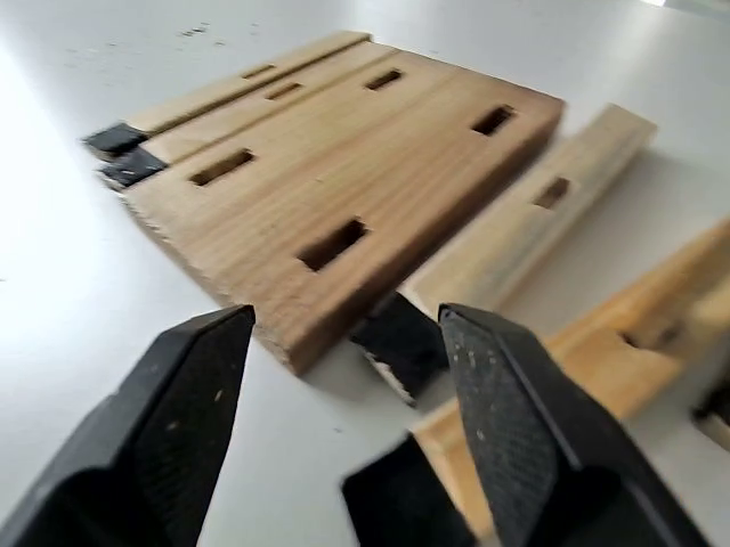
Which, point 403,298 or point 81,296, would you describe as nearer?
point 403,298

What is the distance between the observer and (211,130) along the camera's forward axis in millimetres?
217

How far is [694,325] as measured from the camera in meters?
0.133

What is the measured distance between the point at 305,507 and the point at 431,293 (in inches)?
3.63

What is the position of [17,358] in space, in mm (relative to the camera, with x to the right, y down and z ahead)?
(-152, 29, 154)

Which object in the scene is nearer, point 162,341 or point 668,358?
point 162,341

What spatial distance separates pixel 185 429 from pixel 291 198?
0.133 meters

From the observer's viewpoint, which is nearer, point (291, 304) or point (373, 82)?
point (291, 304)

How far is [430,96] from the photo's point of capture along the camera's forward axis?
0.763 feet

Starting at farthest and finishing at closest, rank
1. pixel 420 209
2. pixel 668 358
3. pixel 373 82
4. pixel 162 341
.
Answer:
pixel 373 82 > pixel 420 209 > pixel 668 358 > pixel 162 341

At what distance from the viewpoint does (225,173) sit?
0.650 ft

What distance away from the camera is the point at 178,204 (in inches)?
6.93

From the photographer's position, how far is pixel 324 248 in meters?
0.160

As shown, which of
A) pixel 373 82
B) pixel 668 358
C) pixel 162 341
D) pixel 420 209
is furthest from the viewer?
pixel 373 82

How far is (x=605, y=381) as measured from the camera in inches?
4.88

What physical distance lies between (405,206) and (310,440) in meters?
0.114

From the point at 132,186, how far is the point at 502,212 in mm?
195

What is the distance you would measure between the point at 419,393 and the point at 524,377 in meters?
0.077

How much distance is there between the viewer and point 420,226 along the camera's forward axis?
0.537 feet

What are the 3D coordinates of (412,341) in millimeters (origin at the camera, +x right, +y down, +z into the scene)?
(22, 19, 135)

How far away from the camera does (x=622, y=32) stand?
0.350 m

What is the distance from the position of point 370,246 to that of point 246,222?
0.201 ft

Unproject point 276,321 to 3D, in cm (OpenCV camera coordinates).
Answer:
(-3.1, 1.1, 13.5)
